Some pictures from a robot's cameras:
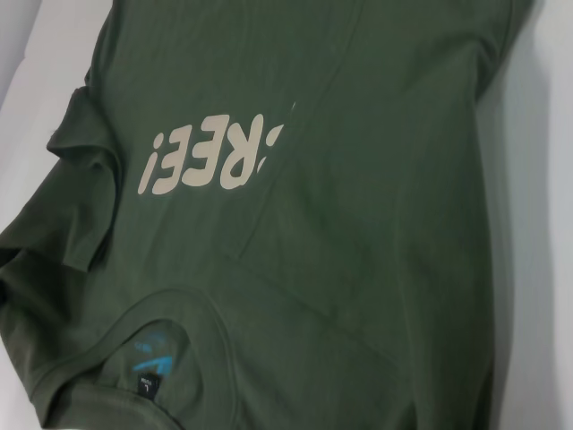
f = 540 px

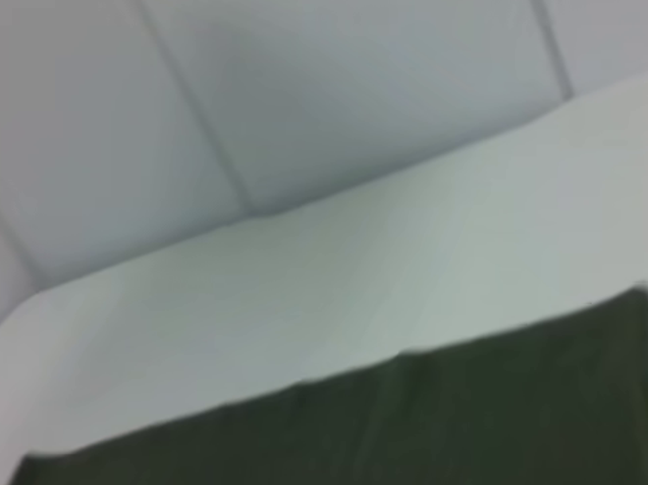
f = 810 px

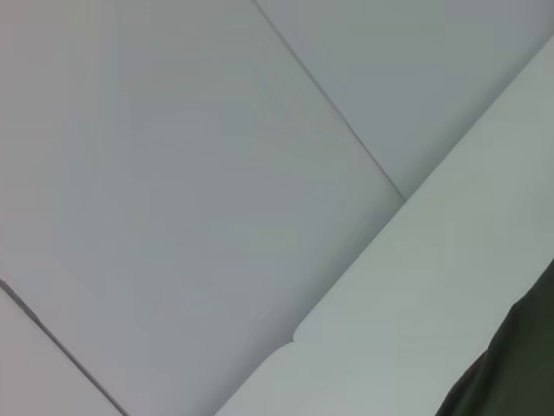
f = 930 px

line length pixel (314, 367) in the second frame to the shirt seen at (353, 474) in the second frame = 14 centimetres
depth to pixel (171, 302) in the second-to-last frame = 89 centimetres
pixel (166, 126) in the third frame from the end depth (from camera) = 44 centimetres
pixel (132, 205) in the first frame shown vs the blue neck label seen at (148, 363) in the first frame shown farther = pixel (132, 205) in the first frame shown
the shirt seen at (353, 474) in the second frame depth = 50 centimetres
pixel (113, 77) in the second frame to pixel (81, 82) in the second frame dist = 4 centimetres
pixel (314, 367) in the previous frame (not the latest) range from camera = 63 centimetres
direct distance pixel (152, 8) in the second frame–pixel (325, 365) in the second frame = 48 centimetres
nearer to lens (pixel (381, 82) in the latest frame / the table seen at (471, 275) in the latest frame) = the table seen at (471, 275) in the latest frame
